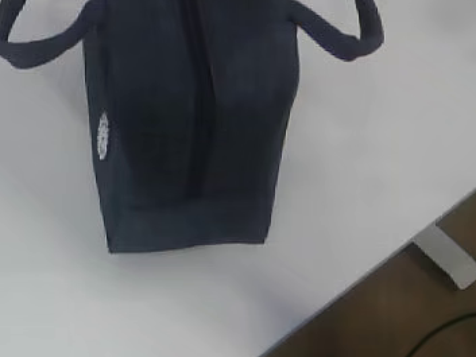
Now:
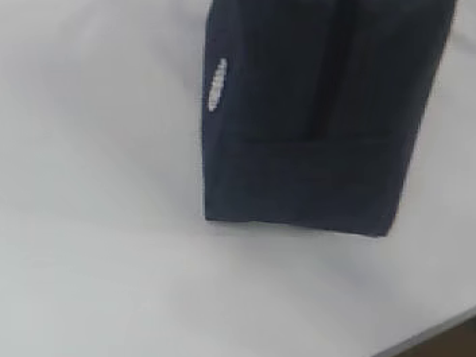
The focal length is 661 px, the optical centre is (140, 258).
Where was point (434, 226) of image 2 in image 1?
[302, 223]
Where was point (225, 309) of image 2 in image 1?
[138, 331]
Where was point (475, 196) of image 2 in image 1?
[333, 188]
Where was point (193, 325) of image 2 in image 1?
[112, 351]
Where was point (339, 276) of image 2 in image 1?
[228, 284]
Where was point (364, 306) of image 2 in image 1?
[252, 309]
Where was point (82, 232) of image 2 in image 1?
out of view
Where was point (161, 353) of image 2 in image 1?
out of view
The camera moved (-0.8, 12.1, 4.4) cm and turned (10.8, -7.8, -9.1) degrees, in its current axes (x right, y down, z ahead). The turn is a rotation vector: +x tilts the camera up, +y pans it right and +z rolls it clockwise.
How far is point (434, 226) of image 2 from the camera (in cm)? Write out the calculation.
Same point in image 1: (302, 223)
Lens distortion: small
With the camera's turn undone = (302, 223) rotated by (-10.8, 7.8, 9.1) degrees = (397, 384)
Shift in y = 384 - 226 = 158 px
Pixels from centre = 384 - 258 = 126 px
Depth = (focal length × move down - pixels from centre × move ahead) / shift = (661 × 12.1 - 126 × 4.4) / 158 = (7998.1 - 554.4) / 158 = 7443.7 / 158 = 47.1 cm
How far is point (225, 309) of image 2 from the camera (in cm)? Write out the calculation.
Same point in image 1: (138, 331)
Lens distortion: small
With the camera's turn undone = (138, 331) rotated by (-10.8, 7.8, 9.1) degrees = (208, 468)
Shift in y = 468 - 309 = 159 px
Pixels from centre = 468 - 258 = 210 px
Depth = (focal length × move down - pixels from centre × move ahead) / shift = (661 × 12.1 - 210 × 4.4) / 159 = (7998.1 - 924) / 159 = 7074.1 / 159 = 44.5 cm
